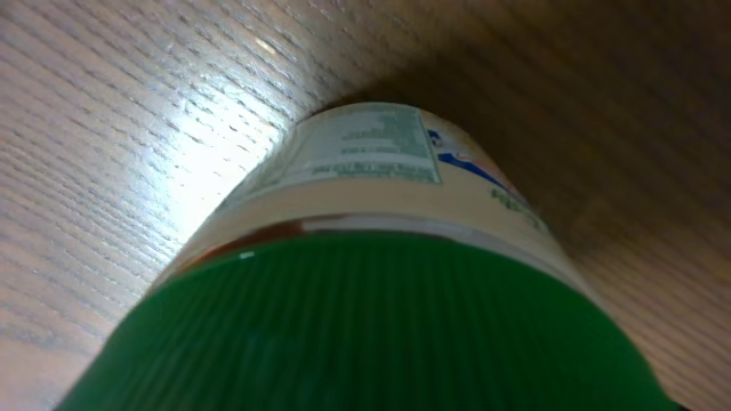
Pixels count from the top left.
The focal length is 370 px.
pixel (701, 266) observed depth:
103 millimetres.
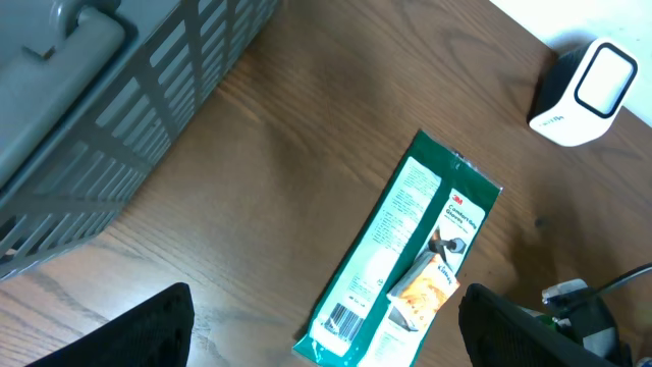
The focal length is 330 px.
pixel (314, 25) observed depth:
407 millimetres.
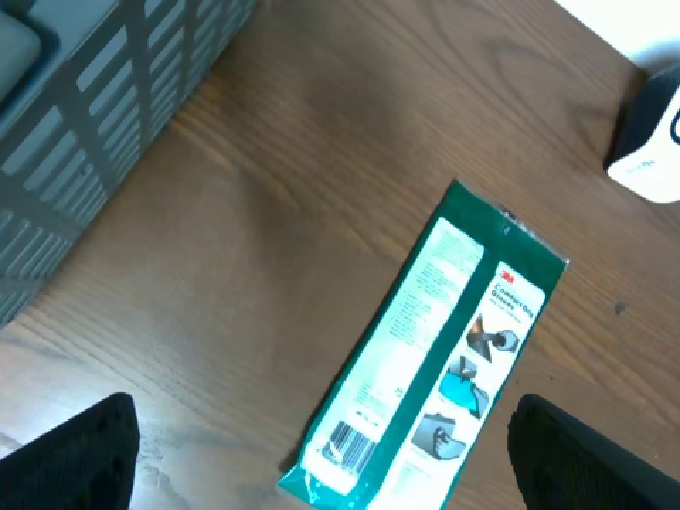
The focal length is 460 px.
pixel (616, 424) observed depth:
460 millimetres.
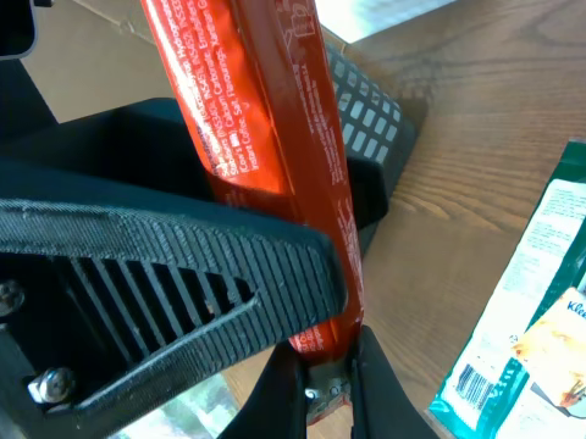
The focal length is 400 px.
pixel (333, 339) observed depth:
78 millimetres.
